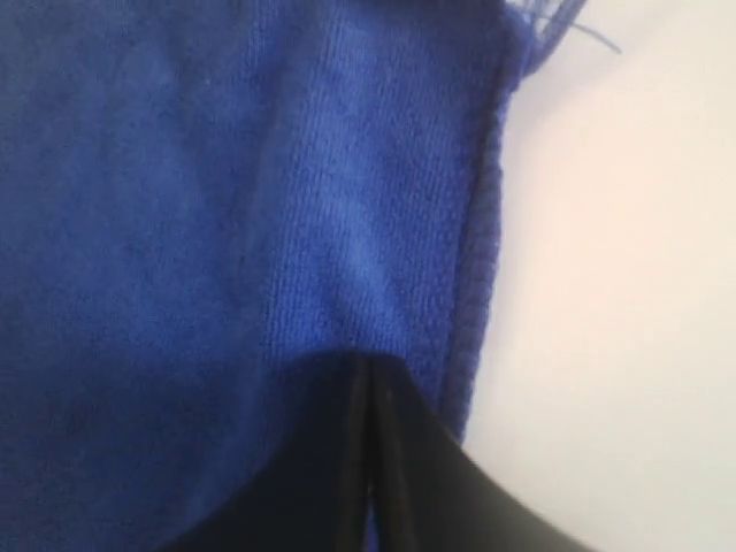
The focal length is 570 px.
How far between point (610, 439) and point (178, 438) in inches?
3.31

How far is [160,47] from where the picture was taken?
123 mm

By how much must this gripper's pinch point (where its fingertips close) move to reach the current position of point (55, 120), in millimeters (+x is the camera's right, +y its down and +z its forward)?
(-66, -60, 3)

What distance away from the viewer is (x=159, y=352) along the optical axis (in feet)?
0.385

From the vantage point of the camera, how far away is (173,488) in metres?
0.116

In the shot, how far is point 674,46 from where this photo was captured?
0.344ft

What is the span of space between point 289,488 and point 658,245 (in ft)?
0.254

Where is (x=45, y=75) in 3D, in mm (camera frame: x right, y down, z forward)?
(-69, -38, 123)

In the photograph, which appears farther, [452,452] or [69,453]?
[69,453]

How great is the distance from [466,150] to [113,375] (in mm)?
85

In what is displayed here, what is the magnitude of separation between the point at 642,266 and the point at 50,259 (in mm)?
118

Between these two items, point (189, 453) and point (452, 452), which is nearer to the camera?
point (452, 452)

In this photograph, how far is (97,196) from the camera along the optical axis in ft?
0.398

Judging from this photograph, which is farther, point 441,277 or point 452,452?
point 441,277

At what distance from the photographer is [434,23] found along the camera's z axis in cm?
11.3

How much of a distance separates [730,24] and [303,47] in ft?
0.261

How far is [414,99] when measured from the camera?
0.372 ft

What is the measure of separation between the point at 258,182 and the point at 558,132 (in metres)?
0.060

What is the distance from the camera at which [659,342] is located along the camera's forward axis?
0.341ft

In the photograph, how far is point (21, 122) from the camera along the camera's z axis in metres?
0.123

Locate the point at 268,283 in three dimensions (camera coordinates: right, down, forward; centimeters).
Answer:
(-1.9, 0.6, 11.2)

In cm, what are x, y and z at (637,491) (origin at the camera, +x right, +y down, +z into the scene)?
(4.9, 4.4, 10.5)

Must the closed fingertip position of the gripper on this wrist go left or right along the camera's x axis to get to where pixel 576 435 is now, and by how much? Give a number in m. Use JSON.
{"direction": "right", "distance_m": 0.040}

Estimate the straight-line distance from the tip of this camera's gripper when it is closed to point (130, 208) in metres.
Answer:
0.064
